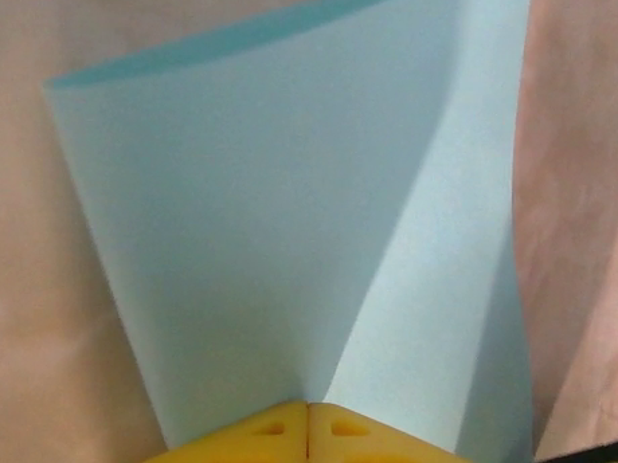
Looking through the camera, the spot at (241,286) is about 8 cm away.
In camera coordinates, the sheet at (285,207) has a depth of 8 cm.
Comparing the spot at (327,144) and the spot at (120,69), the smaller distance from the camera belongs to the spot at (120,69).
The nearer to the camera, of the spot at (476,160) and the spot at (92,192), is the spot at (92,192).
In camera coordinates, the spot at (259,168) has a depth of 8 cm.
The distance between the camera and the spot at (281,74) comes out to 8 cm.
